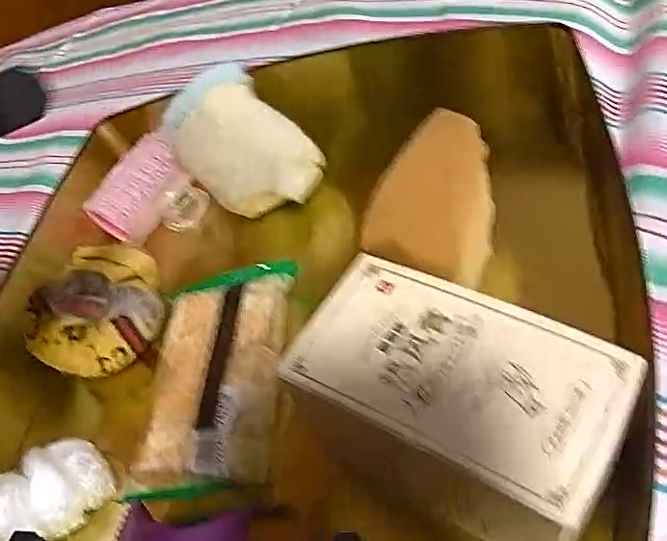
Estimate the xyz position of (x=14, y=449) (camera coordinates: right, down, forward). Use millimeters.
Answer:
(-153, 85, 249)

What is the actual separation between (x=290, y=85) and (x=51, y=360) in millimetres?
184

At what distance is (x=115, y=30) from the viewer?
0.574m

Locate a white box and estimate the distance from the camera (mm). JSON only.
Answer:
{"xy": [466, 388], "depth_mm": 148}

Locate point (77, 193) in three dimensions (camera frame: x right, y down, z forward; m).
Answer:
(-0.141, -0.047, 0.312)

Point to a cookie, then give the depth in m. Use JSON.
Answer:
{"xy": [94, 321], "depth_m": 0.237}

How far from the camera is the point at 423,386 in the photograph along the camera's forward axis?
151 mm

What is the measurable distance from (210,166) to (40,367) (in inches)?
5.29

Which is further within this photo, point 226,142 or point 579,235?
point 226,142

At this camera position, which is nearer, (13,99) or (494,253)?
(13,99)

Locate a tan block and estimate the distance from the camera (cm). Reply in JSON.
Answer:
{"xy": [437, 195], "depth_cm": 18.8}

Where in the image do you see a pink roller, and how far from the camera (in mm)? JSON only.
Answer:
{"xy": [143, 186], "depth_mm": 306}

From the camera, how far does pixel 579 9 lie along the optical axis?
0.332 m

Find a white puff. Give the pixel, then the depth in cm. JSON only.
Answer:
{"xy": [41, 494], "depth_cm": 20.0}

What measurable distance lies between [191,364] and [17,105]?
11.7 cm

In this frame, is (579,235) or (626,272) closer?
(626,272)

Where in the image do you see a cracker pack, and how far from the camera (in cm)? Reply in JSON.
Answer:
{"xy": [215, 378], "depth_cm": 21.0}

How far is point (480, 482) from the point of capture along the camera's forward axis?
133 millimetres

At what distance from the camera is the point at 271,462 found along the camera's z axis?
19.4cm

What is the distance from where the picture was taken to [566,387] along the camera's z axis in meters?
0.140

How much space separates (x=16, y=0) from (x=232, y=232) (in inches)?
37.13

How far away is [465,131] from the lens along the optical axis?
0.206 meters

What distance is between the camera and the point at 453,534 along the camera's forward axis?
0.177 meters
